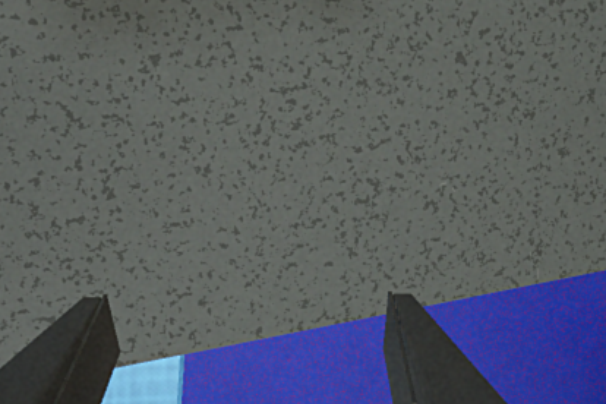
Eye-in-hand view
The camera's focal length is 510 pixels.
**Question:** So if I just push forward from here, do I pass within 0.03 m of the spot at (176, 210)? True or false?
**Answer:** False

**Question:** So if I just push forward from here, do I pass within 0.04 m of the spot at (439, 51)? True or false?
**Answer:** False

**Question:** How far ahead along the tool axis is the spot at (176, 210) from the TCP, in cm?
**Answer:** 10 cm

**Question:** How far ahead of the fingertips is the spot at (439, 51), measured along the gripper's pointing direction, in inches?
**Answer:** 5 in

